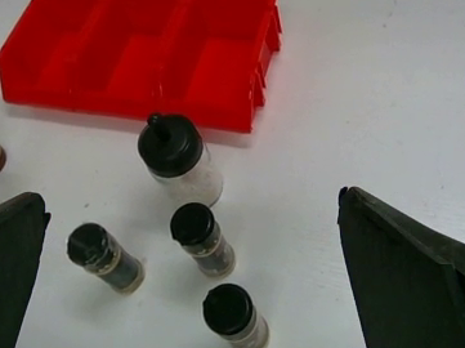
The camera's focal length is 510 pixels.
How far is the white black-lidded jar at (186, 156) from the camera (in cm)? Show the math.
Actual size ≈ 6.0 cm
Opposite edges: (152, 175), (205, 147)
Size in pixels = √((205 − 152)² + (175 − 147)²) = 60 px
Depth = focal length × actual size ÷ size in pixels = 510 × 6.0 ÷ 60 = 51.0 cm
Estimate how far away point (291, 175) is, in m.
0.568
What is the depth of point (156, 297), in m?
0.529
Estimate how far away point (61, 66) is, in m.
0.748
